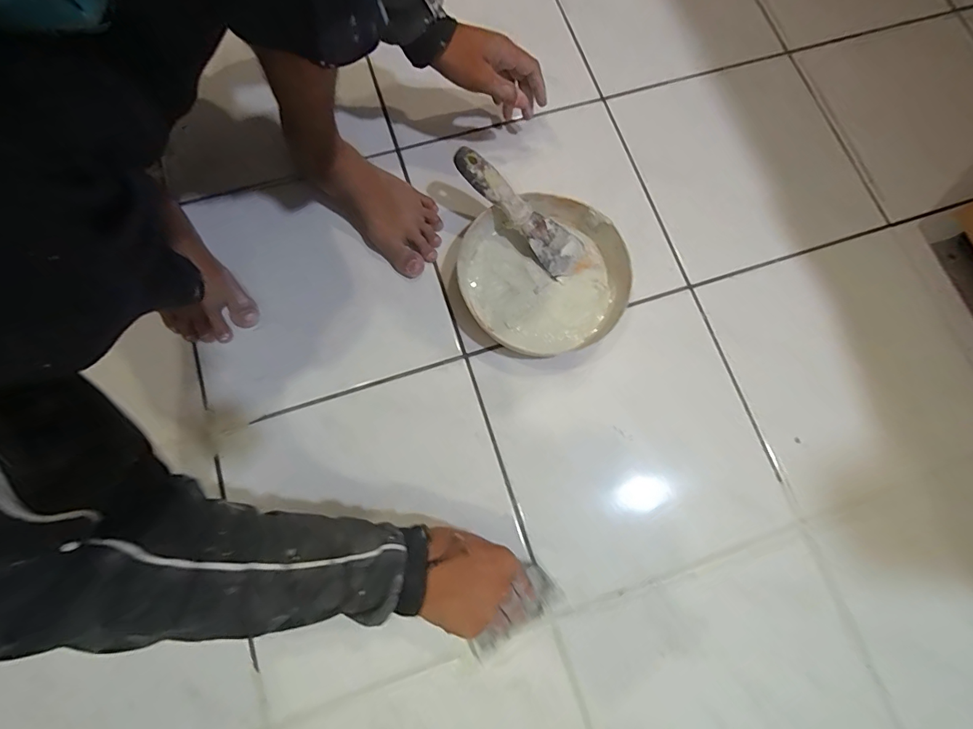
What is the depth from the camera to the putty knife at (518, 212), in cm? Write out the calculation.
Edge pixels: (457, 150), (574, 268)
Real size across the view ~ 19.9 cm
Apparent size = sqrt((574 - 457)**2 + (268 - 150)**2) = 166 px
Focal length ~ 430 px
Depth = focal length * real size / apparent size = 430 * 19.9 / 166 = 51.5 cm
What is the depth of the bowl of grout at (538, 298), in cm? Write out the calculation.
Edge pixels: (455, 272), (632, 272)
Real size across the view ~ 21.7 cm
Apparent size = 632 - 455 = 177 px
Depth = focal length * real size / apparent size = 430 * 21.7 / 177 = 52.7 cm
